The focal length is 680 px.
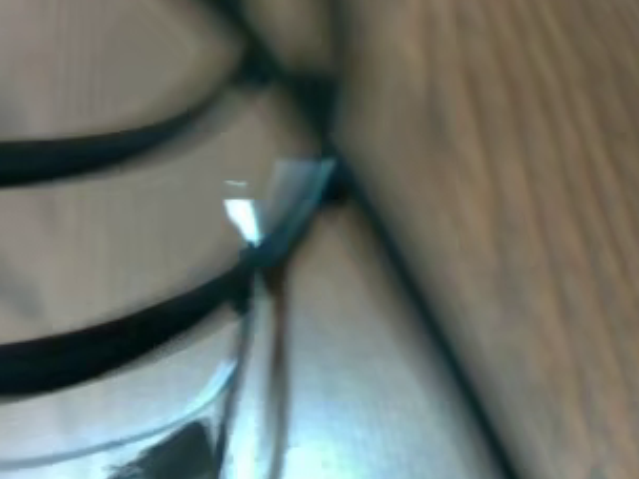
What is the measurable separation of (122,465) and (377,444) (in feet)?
0.343

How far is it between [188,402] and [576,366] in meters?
0.153

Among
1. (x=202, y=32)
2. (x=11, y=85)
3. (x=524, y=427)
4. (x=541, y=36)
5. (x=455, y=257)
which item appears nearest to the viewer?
(x=524, y=427)

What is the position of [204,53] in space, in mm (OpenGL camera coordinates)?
(-54, 92, -353)

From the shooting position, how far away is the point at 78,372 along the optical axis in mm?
310

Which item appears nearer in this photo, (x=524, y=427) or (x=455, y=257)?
(x=524, y=427)

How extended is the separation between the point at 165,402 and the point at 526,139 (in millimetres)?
180

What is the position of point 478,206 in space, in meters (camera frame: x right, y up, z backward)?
(0.063, 0.013, -0.266)

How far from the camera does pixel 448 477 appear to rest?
23.4 centimetres

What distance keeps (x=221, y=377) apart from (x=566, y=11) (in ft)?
0.695

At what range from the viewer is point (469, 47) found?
0.295 metres

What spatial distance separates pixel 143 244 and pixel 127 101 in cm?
8.1

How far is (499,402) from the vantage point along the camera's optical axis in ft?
0.773

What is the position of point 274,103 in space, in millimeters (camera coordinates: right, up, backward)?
(-19, 63, -324)

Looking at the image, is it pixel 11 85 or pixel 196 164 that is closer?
pixel 196 164

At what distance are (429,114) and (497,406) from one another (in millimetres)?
127

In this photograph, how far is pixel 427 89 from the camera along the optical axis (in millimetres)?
295

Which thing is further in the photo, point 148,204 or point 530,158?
point 148,204

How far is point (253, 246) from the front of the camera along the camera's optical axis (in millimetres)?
300

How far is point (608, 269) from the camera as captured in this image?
237mm

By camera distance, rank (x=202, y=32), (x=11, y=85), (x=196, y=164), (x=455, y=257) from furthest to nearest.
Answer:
(x=11, y=85) → (x=202, y=32) → (x=196, y=164) → (x=455, y=257)

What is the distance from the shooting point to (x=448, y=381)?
0.807ft

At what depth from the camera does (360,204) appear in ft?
0.942
